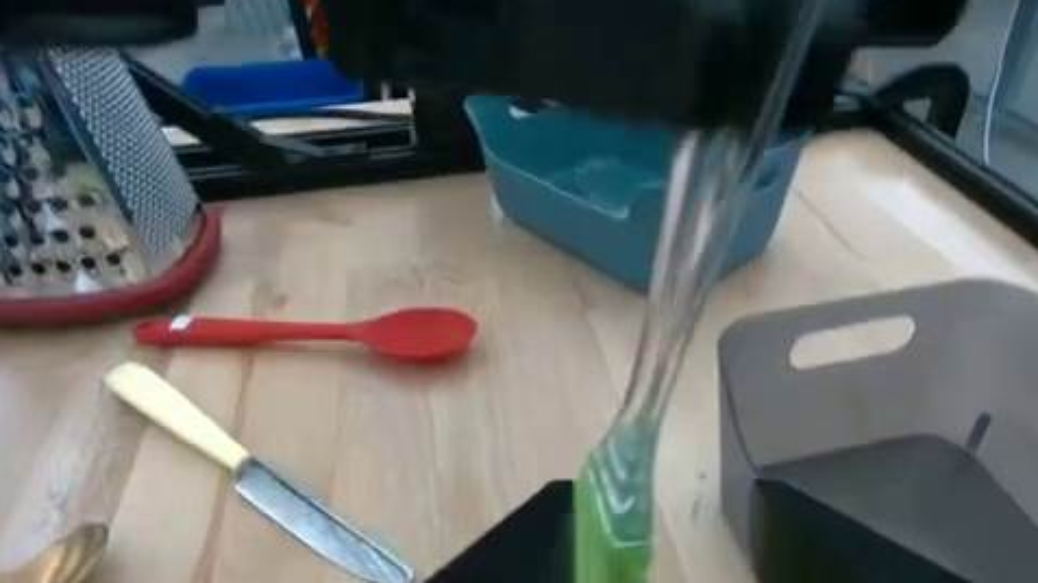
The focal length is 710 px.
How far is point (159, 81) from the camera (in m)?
0.48
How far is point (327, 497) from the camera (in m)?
0.31
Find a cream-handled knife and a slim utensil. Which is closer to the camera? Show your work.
Cream-handled knife: pixel (297, 512), depth ≈ 30.4 cm
Slim utensil: pixel (423, 331), depth ≈ 38.4 cm
Depths: 30.4 < 38.4
Closer to the camera: cream-handled knife
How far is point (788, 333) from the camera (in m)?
0.28
